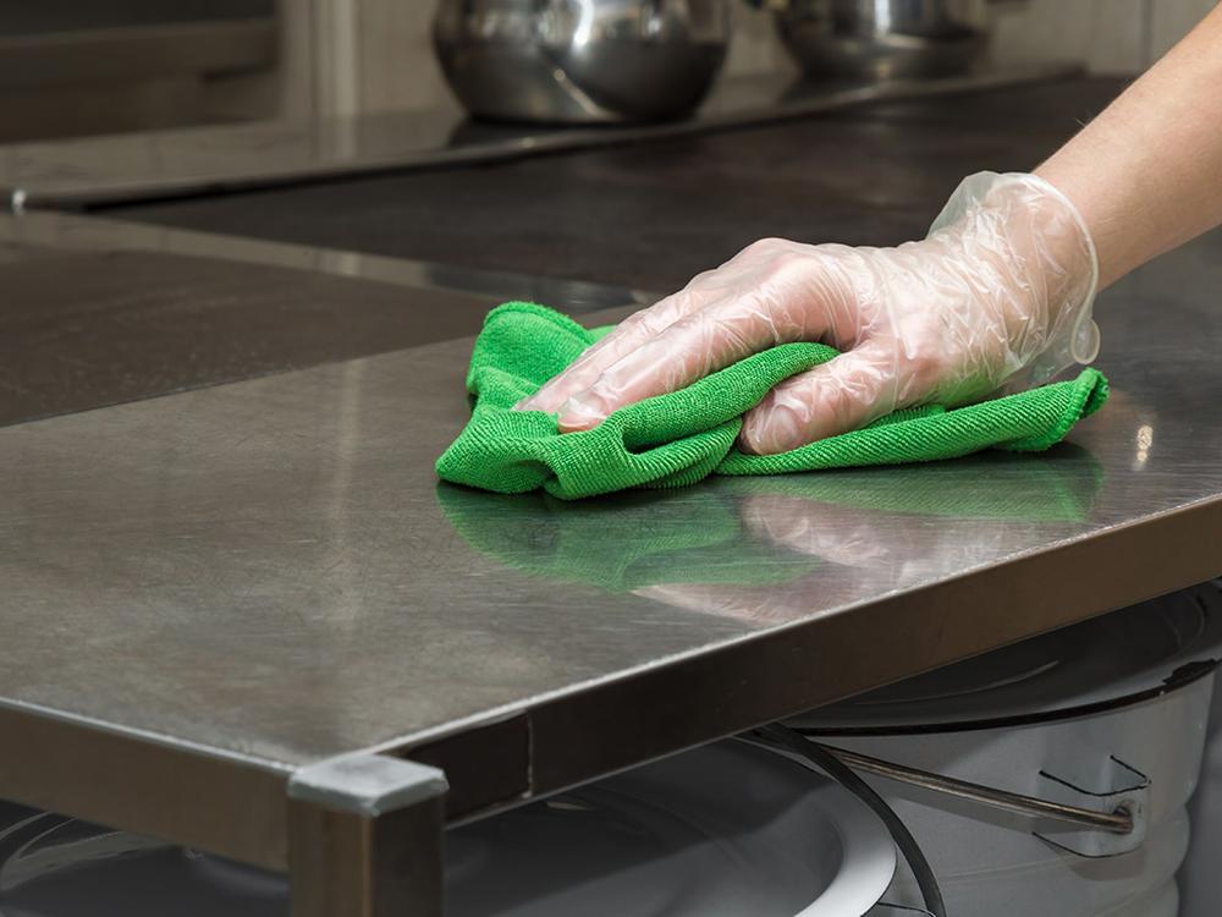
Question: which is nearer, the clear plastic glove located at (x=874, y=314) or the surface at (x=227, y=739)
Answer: surface at (x=227, y=739)

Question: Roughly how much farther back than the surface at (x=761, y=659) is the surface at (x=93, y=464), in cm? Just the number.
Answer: 17.2

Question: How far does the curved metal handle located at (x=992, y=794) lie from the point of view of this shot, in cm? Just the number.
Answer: 96.8

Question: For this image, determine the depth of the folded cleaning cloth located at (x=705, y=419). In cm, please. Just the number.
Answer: 94.6

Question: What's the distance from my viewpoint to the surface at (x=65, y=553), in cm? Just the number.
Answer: 87.8

